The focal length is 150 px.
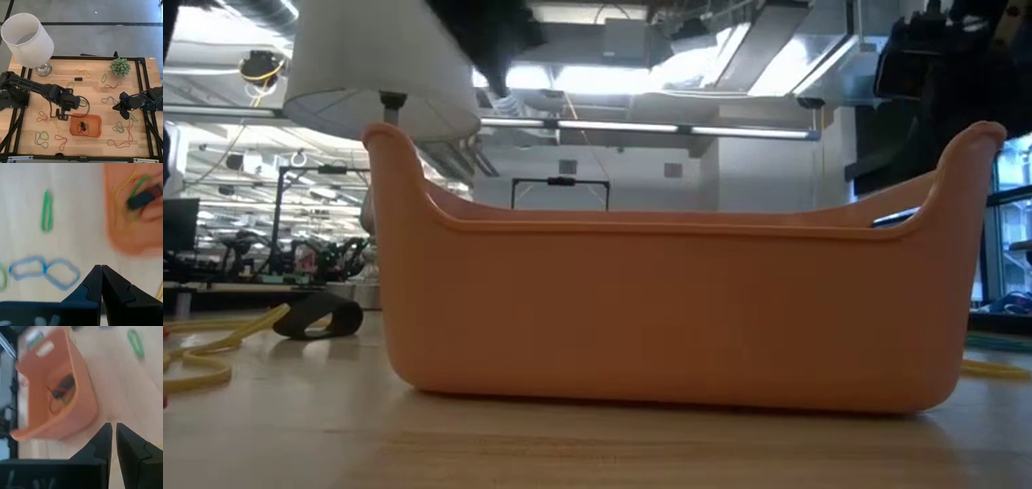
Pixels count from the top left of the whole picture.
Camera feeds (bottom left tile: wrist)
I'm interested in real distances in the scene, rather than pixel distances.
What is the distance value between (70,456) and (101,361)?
202mm

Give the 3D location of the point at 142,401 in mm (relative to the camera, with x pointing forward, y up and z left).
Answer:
(223, 9, -96)

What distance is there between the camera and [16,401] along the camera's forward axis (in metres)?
0.453

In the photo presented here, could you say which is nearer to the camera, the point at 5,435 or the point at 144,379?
the point at 144,379

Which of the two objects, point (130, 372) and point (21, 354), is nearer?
point (130, 372)

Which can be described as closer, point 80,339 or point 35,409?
point 35,409

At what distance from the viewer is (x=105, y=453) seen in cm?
6.3

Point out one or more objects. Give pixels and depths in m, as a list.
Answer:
- orange bin [82, 412]: 0.218 m

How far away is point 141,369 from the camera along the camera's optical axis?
245 mm

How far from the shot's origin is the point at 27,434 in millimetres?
234

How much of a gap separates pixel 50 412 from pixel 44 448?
0.248 ft

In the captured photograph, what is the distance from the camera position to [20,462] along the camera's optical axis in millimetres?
36

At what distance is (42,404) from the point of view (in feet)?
1.106

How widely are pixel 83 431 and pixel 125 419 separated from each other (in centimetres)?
8.2

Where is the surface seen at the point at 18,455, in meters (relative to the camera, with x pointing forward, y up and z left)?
(0.358, -0.110, 0.144)

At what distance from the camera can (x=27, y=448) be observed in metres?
0.347

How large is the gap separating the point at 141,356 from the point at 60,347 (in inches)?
6.86

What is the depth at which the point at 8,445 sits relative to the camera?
384mm
